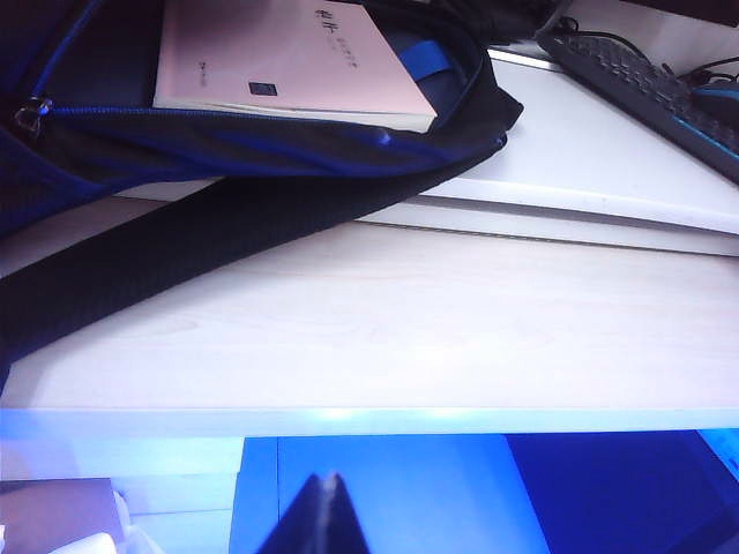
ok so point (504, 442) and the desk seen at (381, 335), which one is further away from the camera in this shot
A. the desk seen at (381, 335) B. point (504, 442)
B.
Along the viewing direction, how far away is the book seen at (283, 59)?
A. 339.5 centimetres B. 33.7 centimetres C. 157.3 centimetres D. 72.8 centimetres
B.
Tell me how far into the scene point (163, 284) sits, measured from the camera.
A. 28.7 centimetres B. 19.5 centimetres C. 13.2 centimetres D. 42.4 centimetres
A.
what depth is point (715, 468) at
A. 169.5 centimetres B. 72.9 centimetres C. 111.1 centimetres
B.
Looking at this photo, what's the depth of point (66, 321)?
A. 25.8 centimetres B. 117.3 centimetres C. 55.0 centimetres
A.
